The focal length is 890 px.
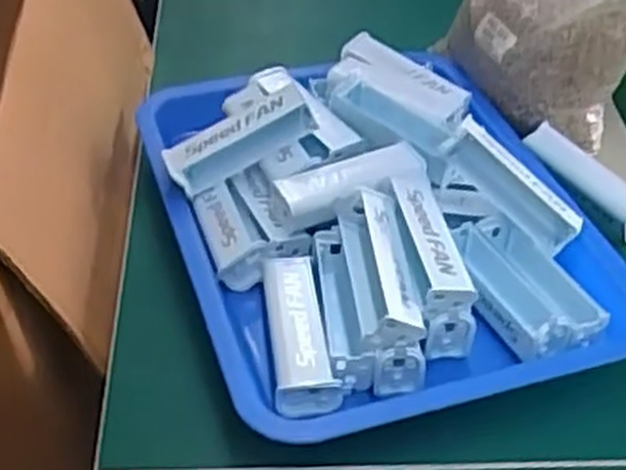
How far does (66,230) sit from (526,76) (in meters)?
0.351

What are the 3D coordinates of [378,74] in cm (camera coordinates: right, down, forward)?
(4.9, -12.0, 66.4)

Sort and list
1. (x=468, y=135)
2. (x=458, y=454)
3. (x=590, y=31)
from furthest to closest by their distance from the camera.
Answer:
(x=590, y=31)
(x=468, y=135)
(x=458, y=454)

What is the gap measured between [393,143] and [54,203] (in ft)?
0.746

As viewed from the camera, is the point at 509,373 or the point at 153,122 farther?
the point at 153,122

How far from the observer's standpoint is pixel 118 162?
0.629 metres

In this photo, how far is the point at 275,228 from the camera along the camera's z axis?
0.569m

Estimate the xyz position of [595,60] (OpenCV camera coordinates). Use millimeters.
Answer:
(203, -126, 640)

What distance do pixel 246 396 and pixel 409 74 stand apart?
11.88 inches

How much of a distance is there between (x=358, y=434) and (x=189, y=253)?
159 mm

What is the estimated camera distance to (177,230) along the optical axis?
22.20 inches

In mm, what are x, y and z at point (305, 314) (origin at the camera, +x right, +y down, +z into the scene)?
(-4, 46, 518)

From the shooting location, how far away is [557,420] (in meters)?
0.491

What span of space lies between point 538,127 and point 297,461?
1.036 ft

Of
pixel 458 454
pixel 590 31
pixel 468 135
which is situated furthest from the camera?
pixel 590 31

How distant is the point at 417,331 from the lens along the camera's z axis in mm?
488

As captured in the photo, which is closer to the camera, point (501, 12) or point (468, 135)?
point (468, 135)

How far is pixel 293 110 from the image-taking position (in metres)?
0.574

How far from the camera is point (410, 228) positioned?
1.745 ft

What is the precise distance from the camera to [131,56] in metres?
0.682

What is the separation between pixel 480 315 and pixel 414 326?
7.2 cm

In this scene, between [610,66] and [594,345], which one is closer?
[594,345]

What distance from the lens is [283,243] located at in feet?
1.836
